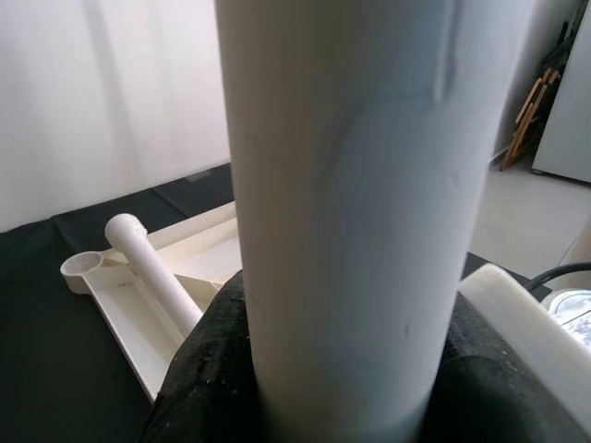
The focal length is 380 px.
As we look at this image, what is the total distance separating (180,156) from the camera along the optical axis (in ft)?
2.707

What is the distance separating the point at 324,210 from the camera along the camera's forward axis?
5.1 centimetres

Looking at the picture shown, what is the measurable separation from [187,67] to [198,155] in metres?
0.189

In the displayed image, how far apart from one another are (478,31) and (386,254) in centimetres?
2.9

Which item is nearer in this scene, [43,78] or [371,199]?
[371,199]

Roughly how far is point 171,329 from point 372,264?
0.399 meters

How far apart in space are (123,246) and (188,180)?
36.7 cm

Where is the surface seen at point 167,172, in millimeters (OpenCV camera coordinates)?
(-279, -112, 820)

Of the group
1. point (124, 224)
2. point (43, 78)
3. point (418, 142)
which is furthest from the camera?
point (43, 78)

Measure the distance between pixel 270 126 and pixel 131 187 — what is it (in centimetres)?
80.5

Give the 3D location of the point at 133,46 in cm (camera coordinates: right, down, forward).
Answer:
(-28.8, -31.5, 66.6)

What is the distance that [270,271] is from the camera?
0.199ft

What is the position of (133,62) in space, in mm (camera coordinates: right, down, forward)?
(-292, -292, 677)

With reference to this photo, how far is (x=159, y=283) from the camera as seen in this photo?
1.362 feet

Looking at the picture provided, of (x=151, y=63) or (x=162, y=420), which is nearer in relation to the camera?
(x=162, y=420)

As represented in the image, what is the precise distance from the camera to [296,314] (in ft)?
0.198

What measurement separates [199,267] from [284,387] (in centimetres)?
45.9

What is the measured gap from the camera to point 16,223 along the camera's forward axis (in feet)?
2.147

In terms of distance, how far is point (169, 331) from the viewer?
0.408m

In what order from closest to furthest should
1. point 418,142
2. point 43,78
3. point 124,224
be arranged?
point 418,142, point 124,224, point 43,78

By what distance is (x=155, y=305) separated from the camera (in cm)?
43.7

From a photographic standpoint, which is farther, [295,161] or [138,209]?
[138,209]

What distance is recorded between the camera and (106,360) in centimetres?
40.4
